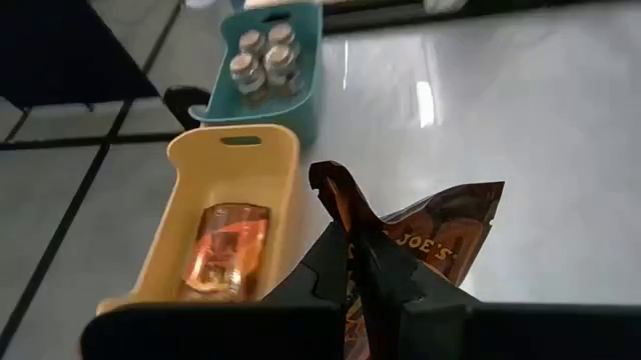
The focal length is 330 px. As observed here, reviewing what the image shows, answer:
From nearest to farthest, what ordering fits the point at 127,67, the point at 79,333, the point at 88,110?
the point at 79,333, the point at 127,67, the point at 88,110

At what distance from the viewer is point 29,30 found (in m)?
1.54

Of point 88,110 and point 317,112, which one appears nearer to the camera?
point 317,112

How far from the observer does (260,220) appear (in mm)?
331

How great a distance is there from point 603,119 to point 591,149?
0.04 meters

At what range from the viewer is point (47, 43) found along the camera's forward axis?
63.03 inches

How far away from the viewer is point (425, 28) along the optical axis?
46.2cm

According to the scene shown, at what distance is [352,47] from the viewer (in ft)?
1.56

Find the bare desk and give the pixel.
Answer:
(521, 110)

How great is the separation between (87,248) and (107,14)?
228.5 centimetres

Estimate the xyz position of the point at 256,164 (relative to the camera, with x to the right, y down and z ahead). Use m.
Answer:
(-0.073, -0.020, 0.360)

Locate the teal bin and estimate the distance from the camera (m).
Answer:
(304,60), 0.440 m

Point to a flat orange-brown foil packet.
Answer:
[440, 235]

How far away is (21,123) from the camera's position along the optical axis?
211.6 cm

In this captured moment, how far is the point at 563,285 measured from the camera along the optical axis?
26.6 centimetres

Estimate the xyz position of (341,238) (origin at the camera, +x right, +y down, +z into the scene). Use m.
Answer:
(0.005, 0.016, 0.091)

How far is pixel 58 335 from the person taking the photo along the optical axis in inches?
50.67

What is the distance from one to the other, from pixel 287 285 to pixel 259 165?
1.000ft

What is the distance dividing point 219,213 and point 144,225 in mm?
1350

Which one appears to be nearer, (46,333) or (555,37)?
(555,37)
